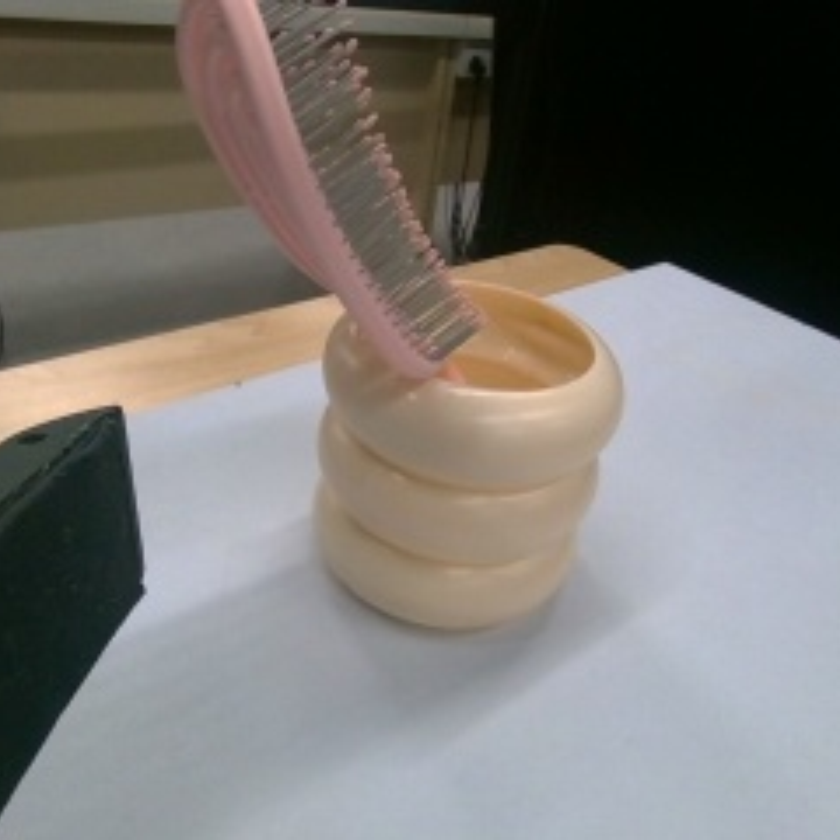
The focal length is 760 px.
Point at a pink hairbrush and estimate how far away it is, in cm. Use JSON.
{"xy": [274, 78], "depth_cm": 15.5}
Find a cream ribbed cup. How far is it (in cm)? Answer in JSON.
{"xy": [460, 460], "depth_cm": 22.8}
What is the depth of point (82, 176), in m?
1.38
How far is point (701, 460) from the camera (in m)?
0.39
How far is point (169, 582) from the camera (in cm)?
27.8
